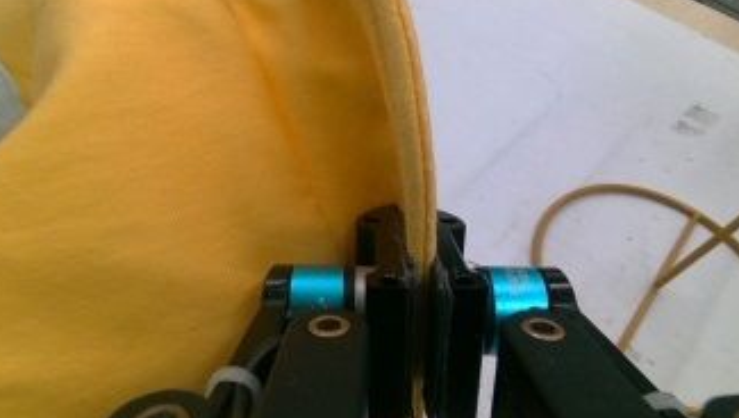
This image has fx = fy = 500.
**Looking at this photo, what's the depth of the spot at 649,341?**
285 millimeters

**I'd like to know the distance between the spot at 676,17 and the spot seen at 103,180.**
609 millimeters

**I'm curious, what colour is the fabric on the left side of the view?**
Yellow-orange

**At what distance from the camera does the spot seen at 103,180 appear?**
104 millimeters

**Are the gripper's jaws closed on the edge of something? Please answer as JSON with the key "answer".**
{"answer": "yes"}

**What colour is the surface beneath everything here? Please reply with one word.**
White

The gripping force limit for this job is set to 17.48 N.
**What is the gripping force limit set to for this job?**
17.48 N

